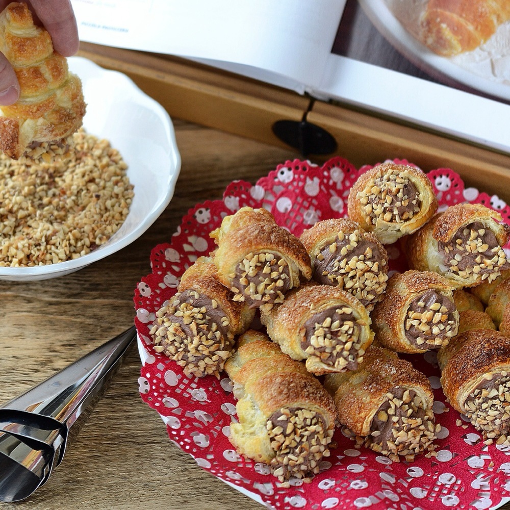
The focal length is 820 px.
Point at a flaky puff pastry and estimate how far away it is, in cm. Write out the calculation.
Position in the image: (279, 410)
Edges: (245, 333), (309, 479)
Apparent span = √((309 − 245)² + (479 − 333)²) = 159 px
Actual span ≈ 7.0 cm
Depth = focal length × actual span / apparent span = 820 × 7.0 / 159 = 36.1 cm
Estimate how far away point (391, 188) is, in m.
0.395
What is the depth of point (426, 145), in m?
0.468
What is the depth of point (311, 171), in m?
0.457
